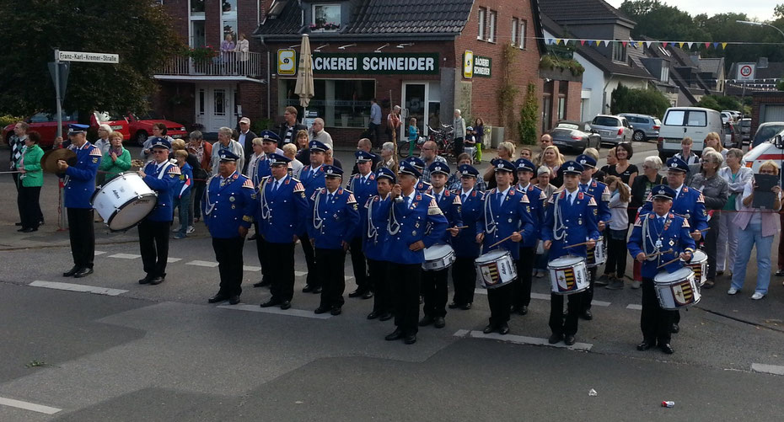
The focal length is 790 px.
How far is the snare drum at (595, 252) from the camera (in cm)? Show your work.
Edges: (600, 236), (601, 264)
Physical size ≈ 31.6 cm
Apparent size = √((601 - 600)² + (264 - 236)²) = 28 px
Distance = focal length × physical size / apparent size = 790 × 31.6 / 28 = 891.6 cm
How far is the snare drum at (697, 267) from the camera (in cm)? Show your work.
Edges: (702, 250), (699, 285)
Physical size ≈ 35.7 cm
Apparent size = √((702 - 699)² + (285 - 250)²) = 35 px
Distance = focal length × physical size / apparent size = 790 × 35.7 / 35 = 805.8 cm
